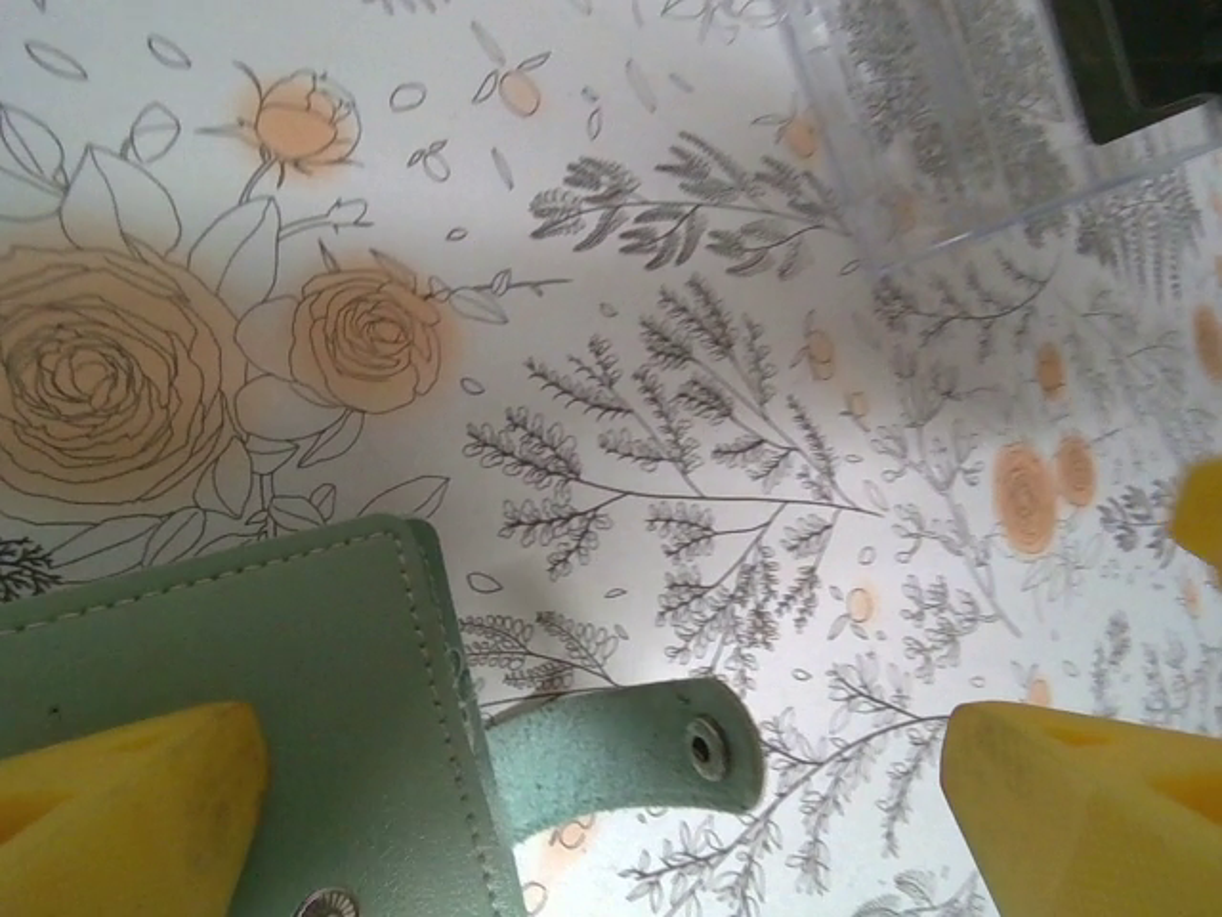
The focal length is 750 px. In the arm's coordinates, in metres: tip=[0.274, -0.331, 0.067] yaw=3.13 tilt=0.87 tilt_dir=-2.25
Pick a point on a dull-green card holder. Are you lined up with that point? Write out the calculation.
Dull-green card holder: at (401, 807)
Spot straight below the gripper: (467, 697)
Gap right in the picture ≈ -0.020 m
Gap up in the picture ≈ -0.011 m
Picture right, in the arm's axes = (cos(yaw), sin(yaw)) = (cos(3.13), sin(3.13)) = (-1.000, 0.012)
Picture up, in the arm's axes = (-sin(yaw), cos(yaw)) = (-0.012, -1.000)
Move = gap right * picture right + gap up * picture up = -0.020 * (-1.000, 0.012) + (-0.011) * (-0.012, -1.000) = (0.020, 0.011) m
New position = tip + move = (0.274, -0.331) + (0.020, 0.011) = (0.294, -0.320) m
Length of the move = sqrt(0.020^2 + 0.011^2) = 0.023 m
Lined up (within 0.02 m)? 0.023 >= 0.02, so no
